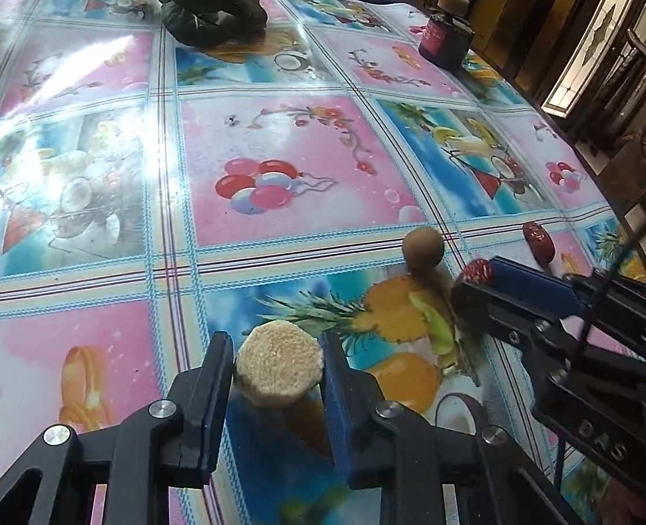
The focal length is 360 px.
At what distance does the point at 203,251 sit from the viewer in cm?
15.5

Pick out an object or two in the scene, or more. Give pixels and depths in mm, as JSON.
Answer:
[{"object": "patterned tablecloth", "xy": [220, 161], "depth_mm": 187}, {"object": "date", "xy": [479, 270], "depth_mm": 169}, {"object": "dark jar", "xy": [448, 31], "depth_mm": 324}]

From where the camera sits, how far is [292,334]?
0.367 ft

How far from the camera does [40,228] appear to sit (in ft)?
0.449

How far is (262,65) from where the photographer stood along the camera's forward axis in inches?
10.30

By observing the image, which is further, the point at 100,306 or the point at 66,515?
the point at 100,306

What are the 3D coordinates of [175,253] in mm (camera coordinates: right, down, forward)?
(-66, -4, 151)

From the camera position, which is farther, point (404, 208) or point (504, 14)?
point (504, 14)

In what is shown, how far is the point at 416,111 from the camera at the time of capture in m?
0.276

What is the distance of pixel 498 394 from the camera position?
15.5 cm

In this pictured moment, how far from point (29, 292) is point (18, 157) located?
106mm

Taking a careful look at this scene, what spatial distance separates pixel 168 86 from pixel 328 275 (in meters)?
0.184

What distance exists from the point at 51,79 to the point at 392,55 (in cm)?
34.0

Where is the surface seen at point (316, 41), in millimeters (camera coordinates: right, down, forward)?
(0, -225, 312)

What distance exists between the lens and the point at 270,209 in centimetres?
17.8

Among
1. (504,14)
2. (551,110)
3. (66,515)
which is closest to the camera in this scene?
(66,515)

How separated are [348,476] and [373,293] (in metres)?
0.105

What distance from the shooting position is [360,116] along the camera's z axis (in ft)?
0.806
